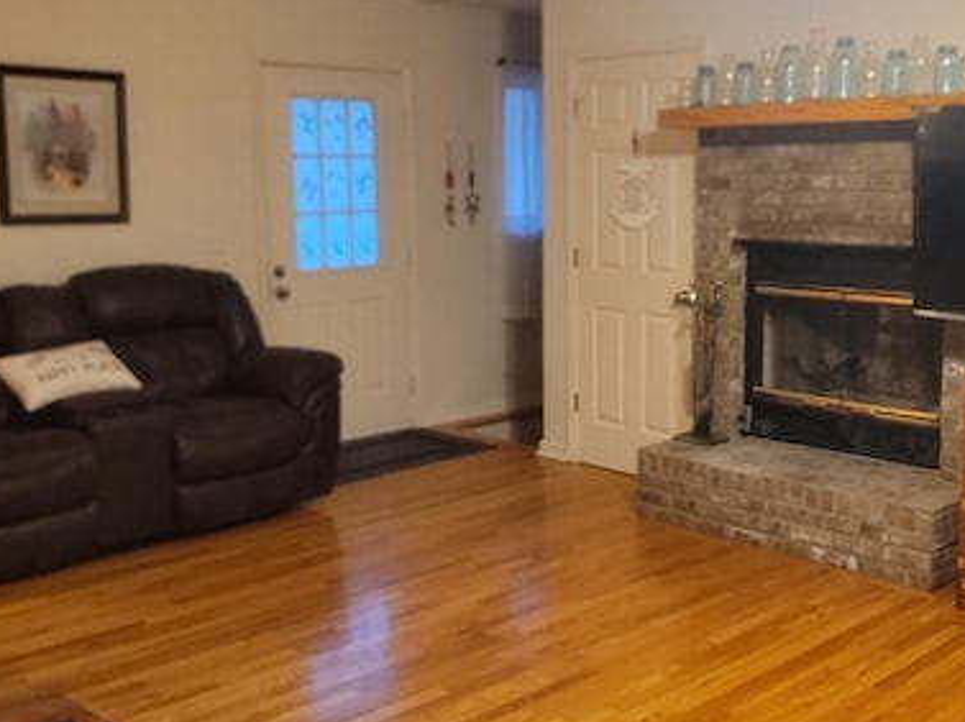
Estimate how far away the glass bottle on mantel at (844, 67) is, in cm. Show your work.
Opposite edges: (844, 36), (839, 99)
Actual size ≈ 23.9 cm
Size in the image = √((844 − 839)² + (99 − 36)²) = 63 px
Focal length ≈ 1250 px
Depth = focal length × actual size ÷ size in the image = 1250 × 23.9 ÷ 63 = 474.2 cm
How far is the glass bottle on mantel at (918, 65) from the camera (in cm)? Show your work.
Opposite edges: (921, 34), (917, 95)
Actual size ≈ 22.1 cm
Size in the image = √((921 − 917)² + (95 − 34)²) = 61 px
Depth = focal length × actual size ÷ size in the image = 1250 × 22.1 ÷ 61 = 452.9 cm
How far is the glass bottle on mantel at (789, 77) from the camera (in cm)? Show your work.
Opposite edges: (789, 43), (784, 103)
Actual size ≈ 23.6 cm
Size in the image = √((789 − 784)² + (103 − 43)²) = 60 px
Depth = focal length × actual size ÷ size in the image = 1250 × 23.6 ÷ 60 = 491.7 cm
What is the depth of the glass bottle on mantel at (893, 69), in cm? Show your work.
Opposite edges: (897, 48), (893, 96)
Actual size ≈ 17.9 cm
Size in the image = √((897 − 893)² + (96 − 48)²) = 48 px
Depth = focal length × actual size ÷ size in the image = 1250 × 17.9 ÷ 48 = 466.1 cm
